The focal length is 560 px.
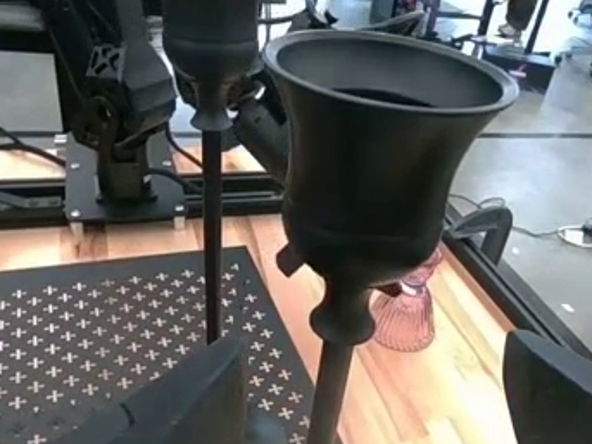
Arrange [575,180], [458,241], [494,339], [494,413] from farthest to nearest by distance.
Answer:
[575,180], [458,241], [494,339], [494,413]

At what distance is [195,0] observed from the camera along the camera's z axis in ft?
0.451

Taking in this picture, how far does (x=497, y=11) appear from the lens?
15.594 feet

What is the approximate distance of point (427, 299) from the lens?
20.51 inches

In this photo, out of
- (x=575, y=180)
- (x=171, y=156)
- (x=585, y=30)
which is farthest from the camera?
(x=585, y=30)

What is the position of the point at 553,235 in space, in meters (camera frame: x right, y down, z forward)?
(1.144, 0.061, 2.425)

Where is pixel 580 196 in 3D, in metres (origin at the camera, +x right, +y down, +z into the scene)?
(1.453, -0.132, 2.784)

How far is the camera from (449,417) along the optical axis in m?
0.454

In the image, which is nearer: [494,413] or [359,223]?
[359,223]

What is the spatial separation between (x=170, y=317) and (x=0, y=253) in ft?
1.071

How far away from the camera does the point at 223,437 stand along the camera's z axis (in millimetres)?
84

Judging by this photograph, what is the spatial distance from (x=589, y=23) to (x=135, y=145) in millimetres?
5537

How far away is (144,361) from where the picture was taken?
295 mm

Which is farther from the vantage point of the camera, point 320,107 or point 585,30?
point 585,30

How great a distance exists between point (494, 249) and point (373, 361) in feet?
0.908

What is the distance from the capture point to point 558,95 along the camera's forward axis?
13.479ft

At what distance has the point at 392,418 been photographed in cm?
44.6

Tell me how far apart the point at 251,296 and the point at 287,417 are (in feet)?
0.305

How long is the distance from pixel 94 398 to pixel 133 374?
0.023m

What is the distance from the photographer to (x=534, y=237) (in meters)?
2.395

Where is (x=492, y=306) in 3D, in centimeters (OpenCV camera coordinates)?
(21.1, 9.1, 58.6)

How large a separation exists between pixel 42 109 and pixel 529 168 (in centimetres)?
255.3

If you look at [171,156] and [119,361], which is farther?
[171,156]
